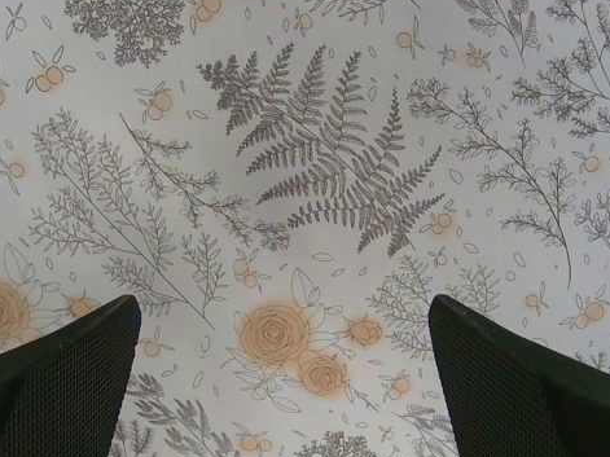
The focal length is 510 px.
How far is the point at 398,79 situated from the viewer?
11.44 inches

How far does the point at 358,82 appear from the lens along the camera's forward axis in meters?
0.29

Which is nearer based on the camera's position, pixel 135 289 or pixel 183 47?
pixel 183 47

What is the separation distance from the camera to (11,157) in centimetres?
28.4

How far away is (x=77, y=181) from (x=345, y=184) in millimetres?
155

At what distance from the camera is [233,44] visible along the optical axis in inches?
11.07

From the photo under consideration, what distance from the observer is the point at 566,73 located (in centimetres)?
29.6

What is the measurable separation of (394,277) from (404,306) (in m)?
0.02

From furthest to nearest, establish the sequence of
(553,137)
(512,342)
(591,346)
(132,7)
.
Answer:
1. (591,346)
2. (553,137)
3. (132,7)
4. (512,342)

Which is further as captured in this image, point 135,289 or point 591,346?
point 591,346

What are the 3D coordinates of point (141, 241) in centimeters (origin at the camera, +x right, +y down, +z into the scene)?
(-9.7, 0.8, 29.8)

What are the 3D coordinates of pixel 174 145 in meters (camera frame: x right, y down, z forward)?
(-0.075, -0.047, 0.289)

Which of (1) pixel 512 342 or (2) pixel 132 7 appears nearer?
(1) pixel 512 342

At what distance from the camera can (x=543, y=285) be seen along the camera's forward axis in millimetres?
320

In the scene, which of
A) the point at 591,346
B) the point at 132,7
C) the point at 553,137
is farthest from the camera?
the point at 591,346

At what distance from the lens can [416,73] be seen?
0.29 metres

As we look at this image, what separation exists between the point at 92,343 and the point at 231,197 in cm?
19.1

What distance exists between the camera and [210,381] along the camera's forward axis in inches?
12.53

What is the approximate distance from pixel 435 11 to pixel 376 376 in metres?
0.22

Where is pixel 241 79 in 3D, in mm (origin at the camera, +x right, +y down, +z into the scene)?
(-36, -83, 285)

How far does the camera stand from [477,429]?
0.11 m

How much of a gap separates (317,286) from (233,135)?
0.10m

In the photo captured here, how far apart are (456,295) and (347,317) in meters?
0.07
